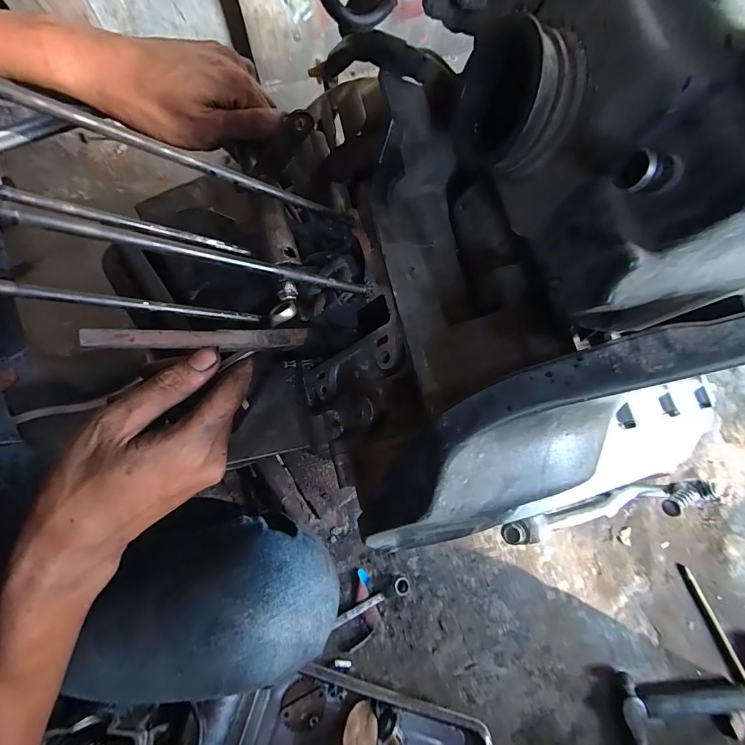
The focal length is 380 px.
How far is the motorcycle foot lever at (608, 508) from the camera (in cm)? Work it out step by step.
Edges: (500, 530), (715, 489)
Physical span: about 17.4 cm
Apparent span = sqrt((715 - 500)^2 + (530 - 489)^2) = 219 px
Depth = focal length * physical span / apparent span = 380 * 17.4 / 219 = 30.2 cm
